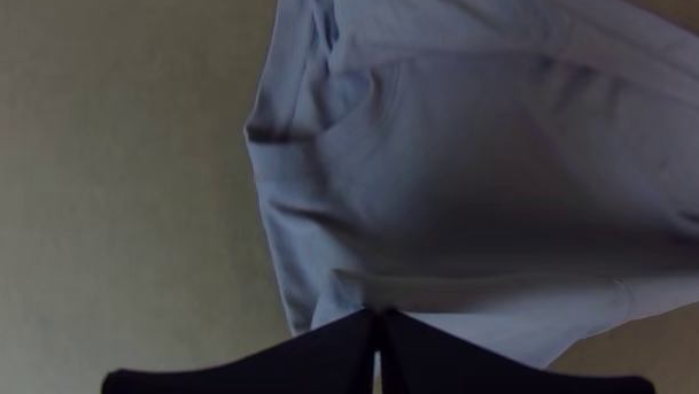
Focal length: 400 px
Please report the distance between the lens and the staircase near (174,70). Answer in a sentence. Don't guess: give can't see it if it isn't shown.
can't see it
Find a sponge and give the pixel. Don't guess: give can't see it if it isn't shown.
can't see it
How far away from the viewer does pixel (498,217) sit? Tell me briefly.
252 millimetres from the camera.
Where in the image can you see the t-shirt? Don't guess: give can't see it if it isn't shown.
(530,162)
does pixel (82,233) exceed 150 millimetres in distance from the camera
Yep.
